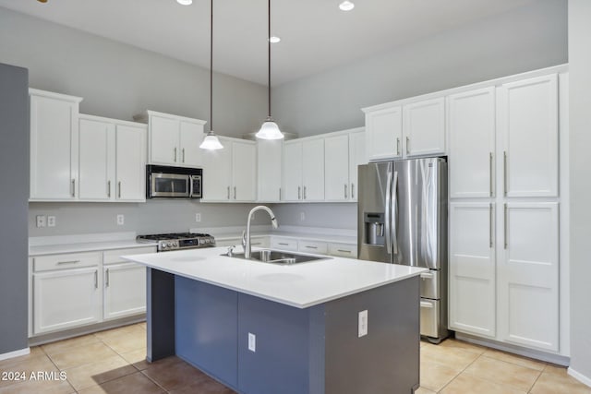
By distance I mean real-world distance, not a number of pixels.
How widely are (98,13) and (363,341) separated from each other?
3.77 meters

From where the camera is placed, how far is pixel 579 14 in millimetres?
2695

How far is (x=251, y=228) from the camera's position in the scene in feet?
18.2

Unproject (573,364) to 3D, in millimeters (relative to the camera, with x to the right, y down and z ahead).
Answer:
(2024, 1215, 2723)

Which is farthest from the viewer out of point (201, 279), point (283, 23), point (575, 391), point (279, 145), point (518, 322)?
point (279, 145)

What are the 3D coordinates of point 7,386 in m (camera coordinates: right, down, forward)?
(-2.00, 1.31, 2.60)

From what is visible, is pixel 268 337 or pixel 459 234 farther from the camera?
pixel 459 234

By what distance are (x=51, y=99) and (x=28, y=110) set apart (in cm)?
35

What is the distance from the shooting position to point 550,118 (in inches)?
114

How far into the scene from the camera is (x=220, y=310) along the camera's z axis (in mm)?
2527

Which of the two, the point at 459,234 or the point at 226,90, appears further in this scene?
the point at 226,90

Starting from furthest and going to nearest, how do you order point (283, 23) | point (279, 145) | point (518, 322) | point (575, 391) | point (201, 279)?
1. point (279, 145)
2. point (283, 23)
3. point (518, 322)
4. point (575, 391)
5. point (201, 279)

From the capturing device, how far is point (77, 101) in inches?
144

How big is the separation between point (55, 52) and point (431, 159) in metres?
3.89

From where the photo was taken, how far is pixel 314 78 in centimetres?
537

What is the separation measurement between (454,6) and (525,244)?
2245 millimetres

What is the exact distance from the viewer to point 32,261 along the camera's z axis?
3242mm

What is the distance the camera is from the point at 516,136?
10.0ft

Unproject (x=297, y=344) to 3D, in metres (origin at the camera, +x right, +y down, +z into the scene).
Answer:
(0.01, 0.80, 2.03)

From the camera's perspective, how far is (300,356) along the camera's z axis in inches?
79.1

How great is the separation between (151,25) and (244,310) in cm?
313

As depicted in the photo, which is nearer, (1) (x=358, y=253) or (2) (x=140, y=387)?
(2) (x=140, y=387)

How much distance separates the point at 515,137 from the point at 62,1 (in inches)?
163
